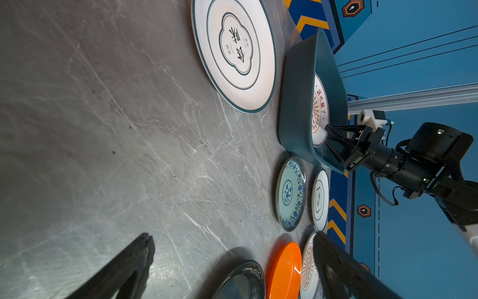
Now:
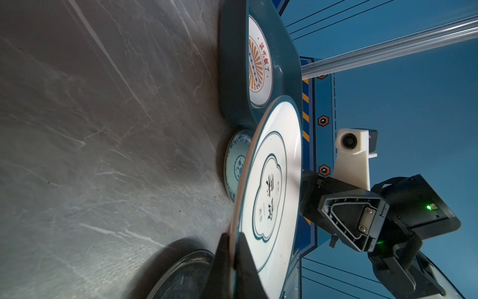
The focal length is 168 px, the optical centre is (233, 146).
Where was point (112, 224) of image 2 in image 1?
[200, 218]
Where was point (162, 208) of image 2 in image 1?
[230, 215]
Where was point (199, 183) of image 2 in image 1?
[256, 199]
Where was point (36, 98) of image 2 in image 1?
[178, 115]
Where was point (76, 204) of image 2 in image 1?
[184, 197]
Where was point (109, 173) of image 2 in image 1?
[205, 176]
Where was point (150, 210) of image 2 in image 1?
[223, 214]
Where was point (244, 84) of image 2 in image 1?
[307, 118]
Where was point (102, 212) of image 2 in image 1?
[196, 207]
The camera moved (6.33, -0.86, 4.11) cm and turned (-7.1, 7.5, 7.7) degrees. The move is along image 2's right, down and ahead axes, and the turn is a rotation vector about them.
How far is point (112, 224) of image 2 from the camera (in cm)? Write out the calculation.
Same point in image 1: (200, 218)
Lens distortion: small, but non-square pixels can throw off triangulation
Estimated depth ≈ 16.7 cm
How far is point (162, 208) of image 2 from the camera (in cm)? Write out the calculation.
Same point in image 1: (230, 215)
Lens distortion: small, but non-square pixels can throw off triangulation
Estimated depth ≈ 21.2 cm
